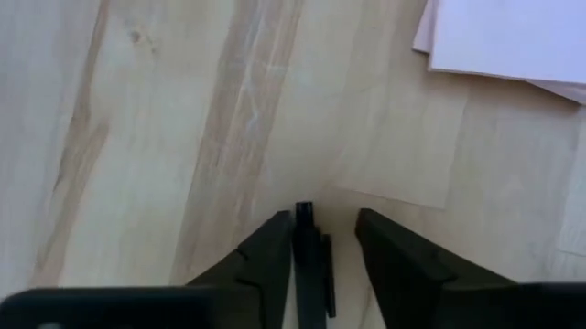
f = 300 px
- pixel 236,140 camera distance: 3.6 inches.
- pixel 178,136 z-depth: 3.6 inches.
- real distance pixel 178,136 to pixel 236,140: 0.7 inches.
- pixel 493,249 depth (from camera): 3.7 inches.
- dist pixel 493,249 to pixel 509,204: 0.6 inches.
